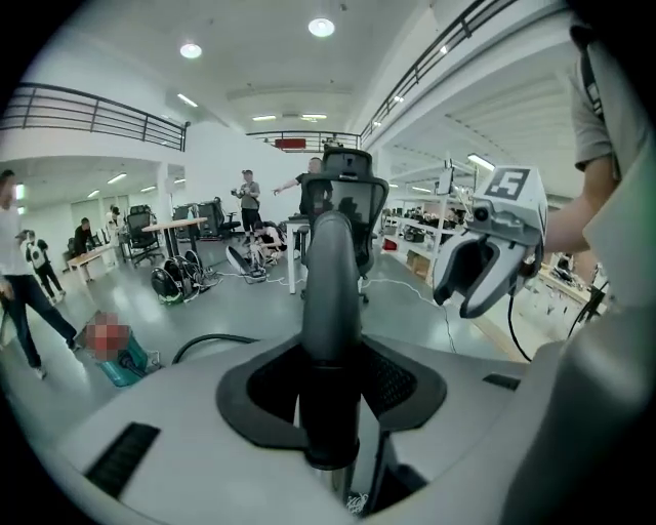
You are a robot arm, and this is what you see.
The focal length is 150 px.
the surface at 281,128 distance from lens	21.2 ft
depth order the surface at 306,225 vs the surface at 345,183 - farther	The surface at 306,225
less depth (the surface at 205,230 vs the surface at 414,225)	The surface at 414,225
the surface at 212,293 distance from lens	4.9 ft
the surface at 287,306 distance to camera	4.7 ft
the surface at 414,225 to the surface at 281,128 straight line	27.7 ft
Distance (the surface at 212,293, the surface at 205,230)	10.5 ft
